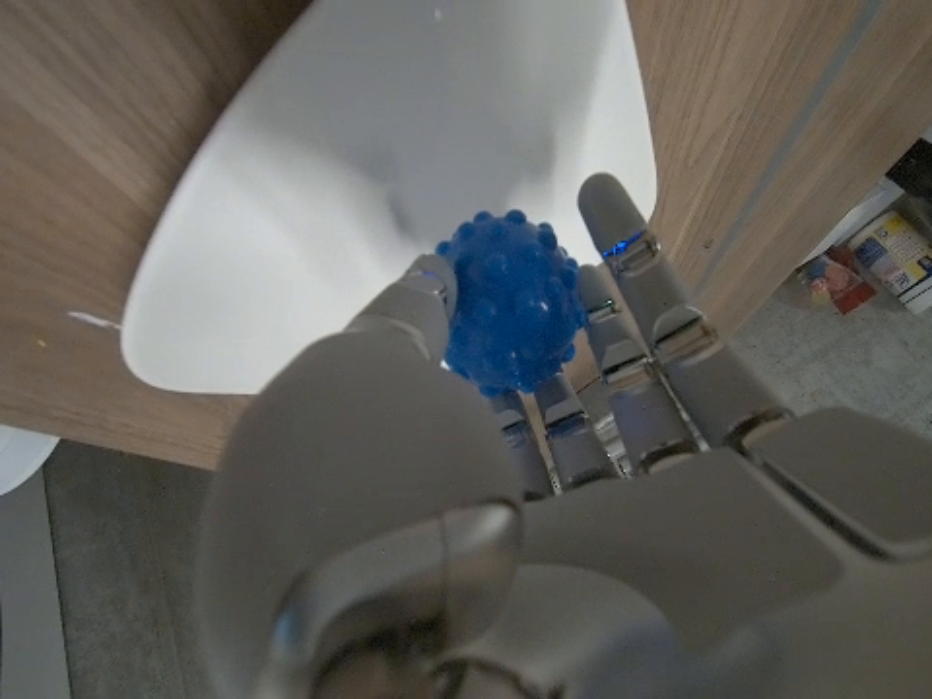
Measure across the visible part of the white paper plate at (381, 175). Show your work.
True size ≈ 17.7 cm
Edges: (146, 250), (637, 62)
Size in pixels = sqrt((637 - 146)^2 + (250 - 62)^2) = 526 px
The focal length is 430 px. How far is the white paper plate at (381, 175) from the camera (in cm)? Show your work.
Distance from the camera = focal length * true size / size in pixels = 430 * 17.7 / 526 = 14.5 cm
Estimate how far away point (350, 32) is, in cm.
11.3
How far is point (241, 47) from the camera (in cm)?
11.5
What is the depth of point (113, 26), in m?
0.100
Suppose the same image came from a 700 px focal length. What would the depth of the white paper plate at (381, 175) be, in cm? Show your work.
Distance from the camera = focal length * true size / size in pixels = 700 * 17.7 / 526 = 23.6 cm
